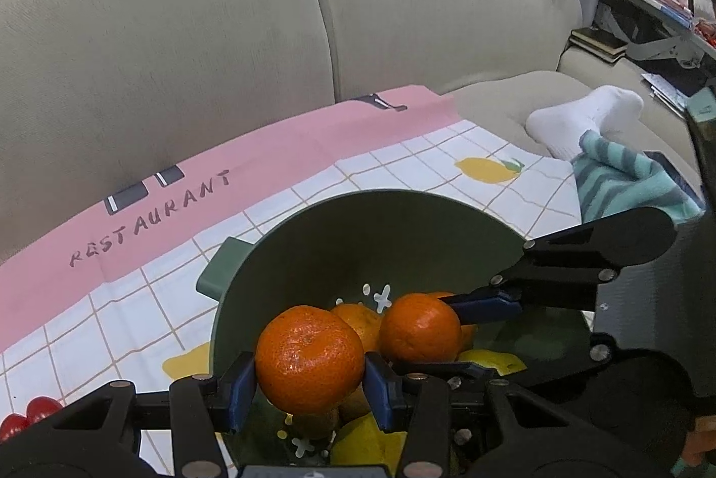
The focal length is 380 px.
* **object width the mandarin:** 41 mm.
